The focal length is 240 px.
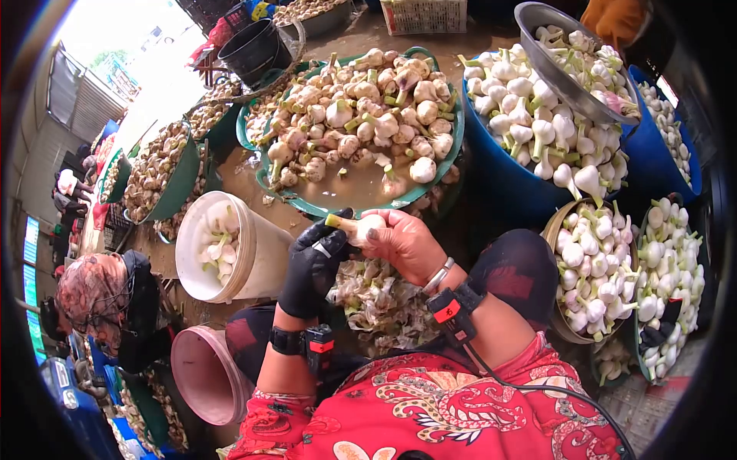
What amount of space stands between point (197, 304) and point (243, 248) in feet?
2.523

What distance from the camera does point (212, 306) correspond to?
897 millimetres

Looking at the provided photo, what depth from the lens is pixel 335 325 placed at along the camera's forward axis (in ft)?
2.162

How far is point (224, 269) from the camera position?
2.149ft

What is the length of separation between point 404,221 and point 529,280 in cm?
19.8

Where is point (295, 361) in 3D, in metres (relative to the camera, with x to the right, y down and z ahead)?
(-0.096, 0.187, 0.266)

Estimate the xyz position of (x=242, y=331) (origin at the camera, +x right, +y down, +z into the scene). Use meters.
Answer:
(-0.229, 0.202, 0.355)

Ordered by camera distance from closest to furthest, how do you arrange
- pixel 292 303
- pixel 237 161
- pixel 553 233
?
pixel 292 303
pixel 553 233
pixel 237 161

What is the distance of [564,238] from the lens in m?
0.328

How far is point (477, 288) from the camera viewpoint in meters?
0.259

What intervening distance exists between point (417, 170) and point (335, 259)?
0.762 feet

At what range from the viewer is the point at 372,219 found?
1.042 feet

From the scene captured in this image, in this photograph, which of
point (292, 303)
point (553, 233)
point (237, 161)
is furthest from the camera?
point (237, 161)

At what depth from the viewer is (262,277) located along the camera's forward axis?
61.1 centimetres

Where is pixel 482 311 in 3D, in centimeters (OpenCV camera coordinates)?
(14.3, 11.2, 25.2)

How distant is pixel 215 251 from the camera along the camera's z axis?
0.608 meters

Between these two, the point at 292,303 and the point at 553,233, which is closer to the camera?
the point at 292,303

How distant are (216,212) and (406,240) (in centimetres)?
66.3

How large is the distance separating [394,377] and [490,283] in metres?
0.189

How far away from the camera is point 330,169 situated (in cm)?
52.4

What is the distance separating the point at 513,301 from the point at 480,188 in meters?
0.490
